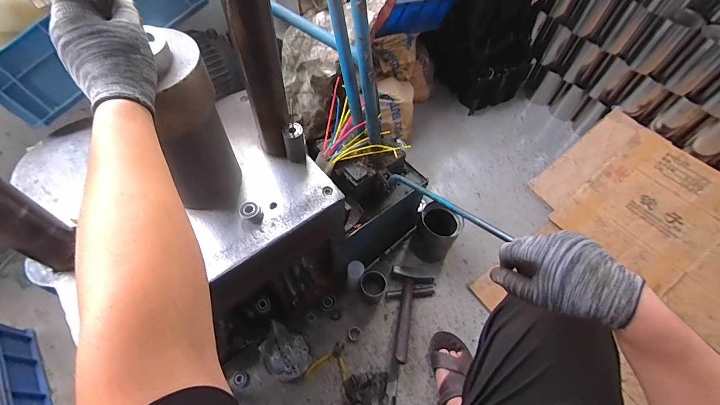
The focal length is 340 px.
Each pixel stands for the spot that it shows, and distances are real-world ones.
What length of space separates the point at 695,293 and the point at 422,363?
81.4 centimetres

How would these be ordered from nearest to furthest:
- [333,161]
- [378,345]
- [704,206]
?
[333,161] → [378,345] → [704,206]

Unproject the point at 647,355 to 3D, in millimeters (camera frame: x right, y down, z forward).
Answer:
(299, 159, 354)

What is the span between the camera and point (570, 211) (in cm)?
112.3

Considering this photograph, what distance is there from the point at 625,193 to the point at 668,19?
0.54 metres

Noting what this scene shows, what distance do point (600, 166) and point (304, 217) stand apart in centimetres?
109.8

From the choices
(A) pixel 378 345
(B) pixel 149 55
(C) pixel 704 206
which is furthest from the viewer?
(C) pixel 704 206

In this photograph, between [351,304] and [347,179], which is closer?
[347,179]

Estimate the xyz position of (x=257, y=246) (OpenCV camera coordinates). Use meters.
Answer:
(-0.174, 0.075, 0.571)

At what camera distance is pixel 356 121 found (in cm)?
73.9

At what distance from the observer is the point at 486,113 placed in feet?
4.68

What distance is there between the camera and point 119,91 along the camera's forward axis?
33.2 centimetres

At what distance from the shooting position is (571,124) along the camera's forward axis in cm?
142.5

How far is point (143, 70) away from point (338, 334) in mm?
770

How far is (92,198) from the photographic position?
0.886 ft

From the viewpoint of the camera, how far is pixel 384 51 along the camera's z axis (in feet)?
3.73

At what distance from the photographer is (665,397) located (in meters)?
0.36

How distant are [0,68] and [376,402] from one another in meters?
1.00

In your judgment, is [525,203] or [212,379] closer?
[212,379]

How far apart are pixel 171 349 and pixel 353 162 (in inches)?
23.96

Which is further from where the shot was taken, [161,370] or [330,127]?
[330,127]

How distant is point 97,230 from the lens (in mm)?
252

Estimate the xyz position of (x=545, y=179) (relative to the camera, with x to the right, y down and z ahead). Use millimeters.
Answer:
(662, -81, 1208)
